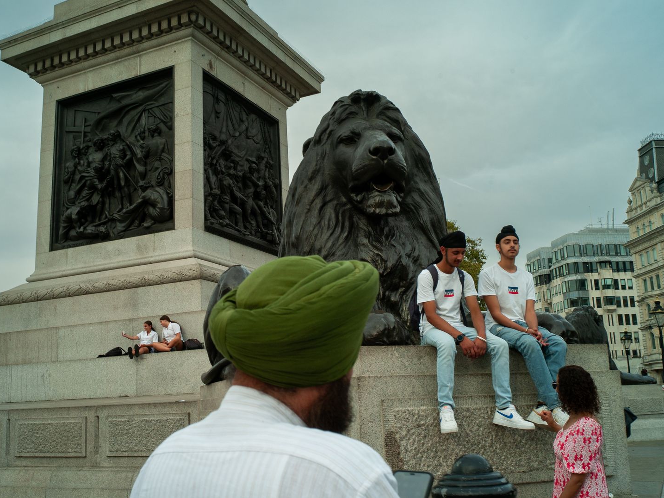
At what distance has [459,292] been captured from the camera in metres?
4.89

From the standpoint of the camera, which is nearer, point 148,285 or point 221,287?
point 221,287

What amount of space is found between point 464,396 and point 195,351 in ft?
15.6

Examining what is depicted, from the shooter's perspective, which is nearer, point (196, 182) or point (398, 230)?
point (398, 230)

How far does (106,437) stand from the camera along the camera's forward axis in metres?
7.01

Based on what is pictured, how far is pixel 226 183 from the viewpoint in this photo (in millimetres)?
12298

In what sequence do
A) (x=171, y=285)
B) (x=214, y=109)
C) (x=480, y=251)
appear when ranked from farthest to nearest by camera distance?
(x=480, y=251) > (x=214, y=109) > (x=171, y=285)

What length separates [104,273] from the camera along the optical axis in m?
11.4

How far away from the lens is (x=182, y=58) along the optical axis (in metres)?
12.0

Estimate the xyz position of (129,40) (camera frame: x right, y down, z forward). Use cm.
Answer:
(-361, -371, 1243)

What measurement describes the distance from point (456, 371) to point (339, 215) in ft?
5.03

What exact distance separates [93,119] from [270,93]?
3.49 metres

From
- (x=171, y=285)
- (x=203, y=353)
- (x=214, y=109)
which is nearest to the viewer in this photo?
(x=203, y=353)

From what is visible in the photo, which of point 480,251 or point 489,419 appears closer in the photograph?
point 489,419

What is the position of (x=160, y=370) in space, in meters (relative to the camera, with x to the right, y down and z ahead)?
(-2.16, 1.54, 8.78)

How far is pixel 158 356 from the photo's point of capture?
28.8ft

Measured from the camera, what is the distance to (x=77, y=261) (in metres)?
12.0

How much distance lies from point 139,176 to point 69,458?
5.98 metres

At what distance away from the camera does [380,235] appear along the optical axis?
17.7 ft

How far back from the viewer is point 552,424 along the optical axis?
442 cm

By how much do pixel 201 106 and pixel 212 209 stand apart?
1.83 m

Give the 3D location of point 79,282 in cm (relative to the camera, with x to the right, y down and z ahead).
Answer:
(-412, 55, 1135)

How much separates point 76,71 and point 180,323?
6.00 m
